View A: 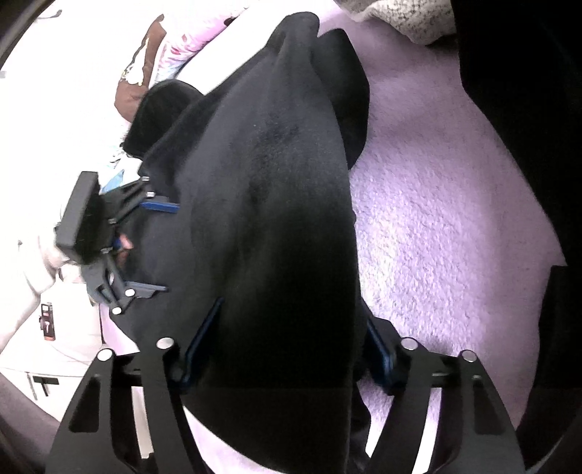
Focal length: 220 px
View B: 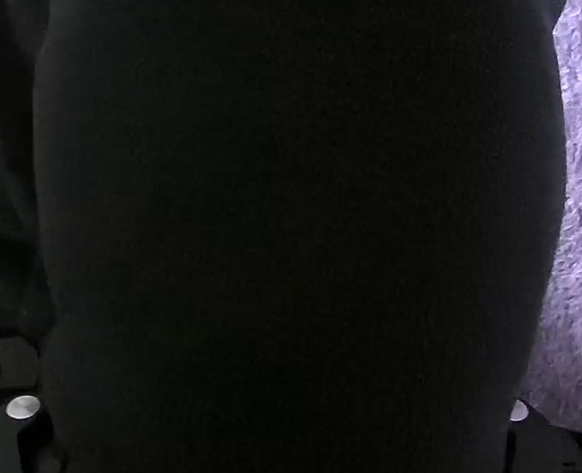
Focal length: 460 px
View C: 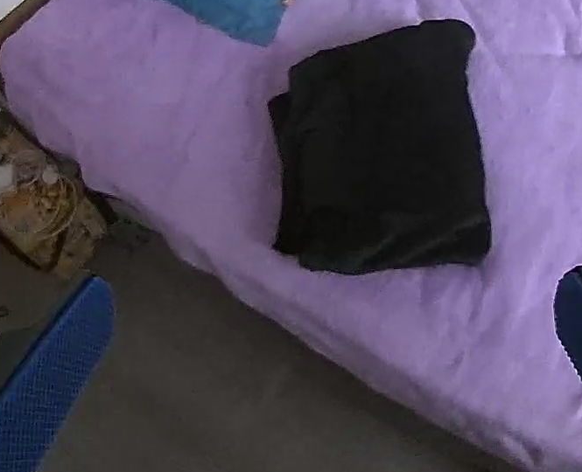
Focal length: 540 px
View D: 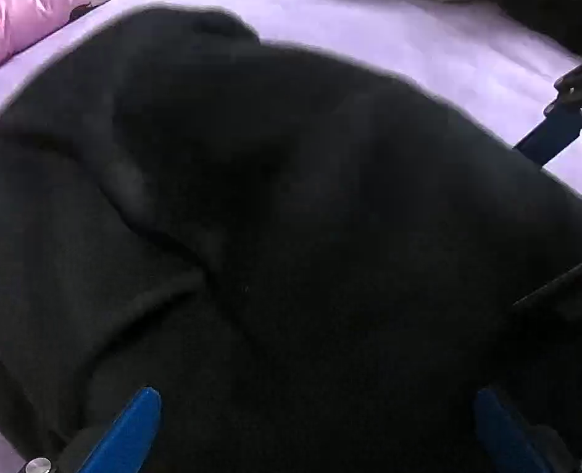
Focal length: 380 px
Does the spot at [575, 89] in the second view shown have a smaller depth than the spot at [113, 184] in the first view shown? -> yep
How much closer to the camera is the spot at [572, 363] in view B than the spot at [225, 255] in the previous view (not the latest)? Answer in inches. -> 26.9
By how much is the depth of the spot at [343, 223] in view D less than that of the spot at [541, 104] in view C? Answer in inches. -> 25.0
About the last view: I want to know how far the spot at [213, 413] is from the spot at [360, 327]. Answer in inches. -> 2.4
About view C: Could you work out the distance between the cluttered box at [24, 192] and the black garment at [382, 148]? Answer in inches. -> 30.2
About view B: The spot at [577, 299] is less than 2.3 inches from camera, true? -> nope
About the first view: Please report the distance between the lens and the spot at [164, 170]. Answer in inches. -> 9.2
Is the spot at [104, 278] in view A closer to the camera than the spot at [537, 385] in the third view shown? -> yep
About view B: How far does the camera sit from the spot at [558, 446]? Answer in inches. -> 2.5
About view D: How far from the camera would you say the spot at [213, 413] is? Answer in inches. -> 5.0
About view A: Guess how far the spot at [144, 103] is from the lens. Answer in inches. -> 7.8
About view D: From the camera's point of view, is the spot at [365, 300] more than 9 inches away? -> nope
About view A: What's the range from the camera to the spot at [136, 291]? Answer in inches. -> 7.7
